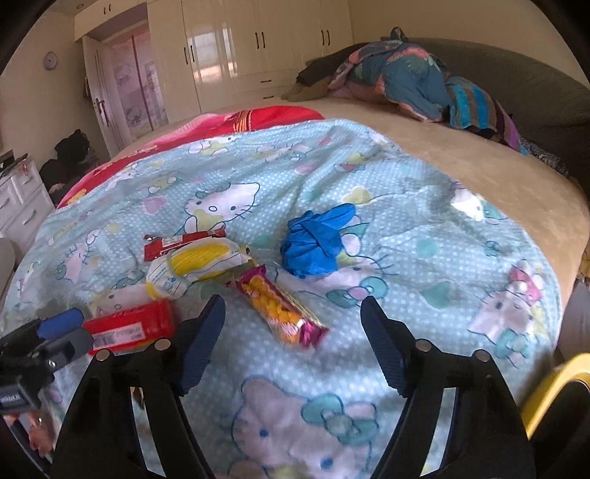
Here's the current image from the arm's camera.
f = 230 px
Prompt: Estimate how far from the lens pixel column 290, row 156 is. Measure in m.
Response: 0.362 m

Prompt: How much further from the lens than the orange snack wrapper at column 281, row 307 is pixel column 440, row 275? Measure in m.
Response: 0.021 m

